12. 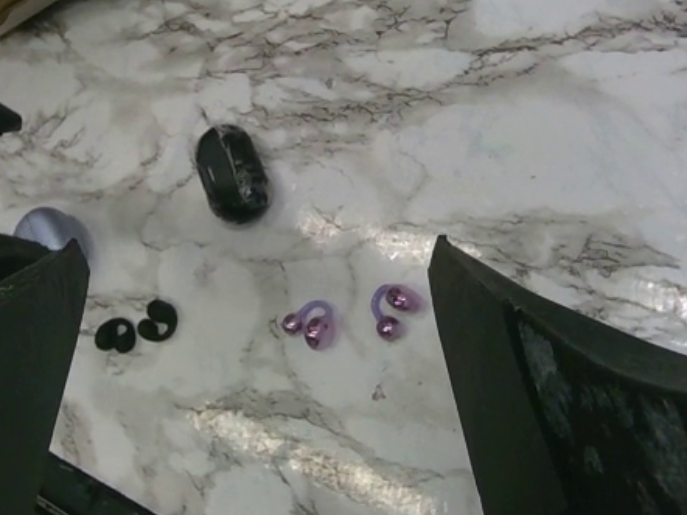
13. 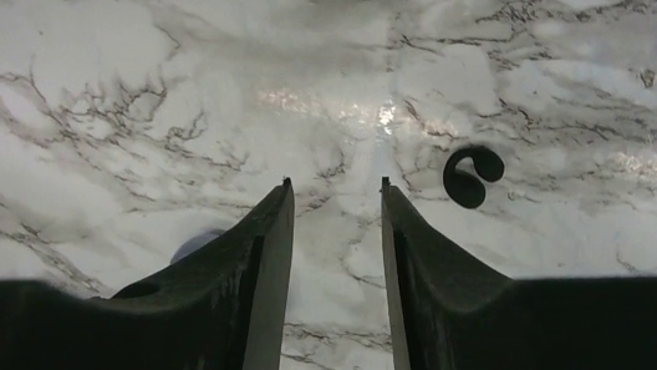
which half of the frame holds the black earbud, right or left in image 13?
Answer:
right
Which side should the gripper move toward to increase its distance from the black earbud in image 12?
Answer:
right
